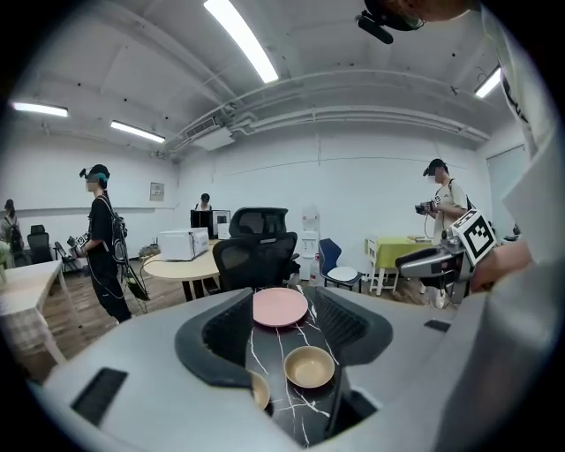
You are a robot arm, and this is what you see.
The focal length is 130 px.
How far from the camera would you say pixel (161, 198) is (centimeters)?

319.7

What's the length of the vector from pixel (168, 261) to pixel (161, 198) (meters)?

3.707

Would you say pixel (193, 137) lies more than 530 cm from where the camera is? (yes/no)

no

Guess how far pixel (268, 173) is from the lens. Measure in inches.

100.3

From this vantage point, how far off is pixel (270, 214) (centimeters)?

65.4

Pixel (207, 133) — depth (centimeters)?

224.8

